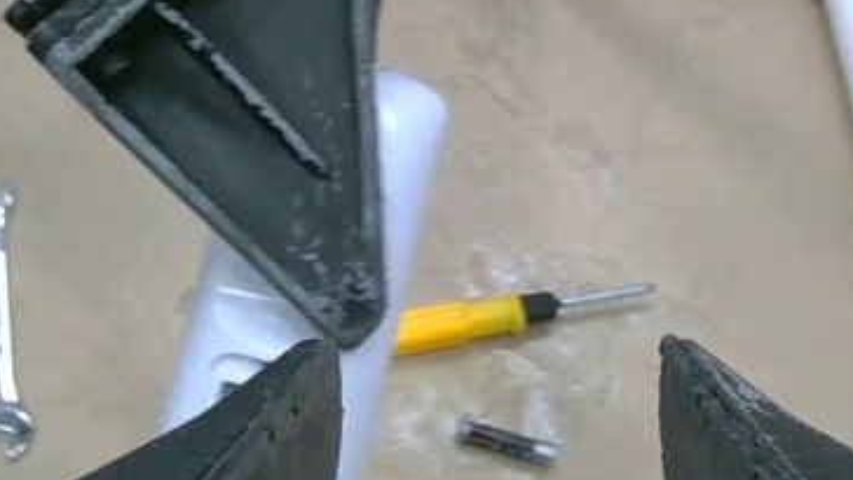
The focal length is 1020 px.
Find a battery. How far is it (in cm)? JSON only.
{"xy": [481, 436], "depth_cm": 43.3}
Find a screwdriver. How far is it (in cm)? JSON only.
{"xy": [439, 326], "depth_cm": 44.6}
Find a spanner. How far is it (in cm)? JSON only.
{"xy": [5, 420], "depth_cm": 41.5}
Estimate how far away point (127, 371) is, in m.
0.435
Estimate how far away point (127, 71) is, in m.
0.201
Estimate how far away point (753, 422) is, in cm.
10.4
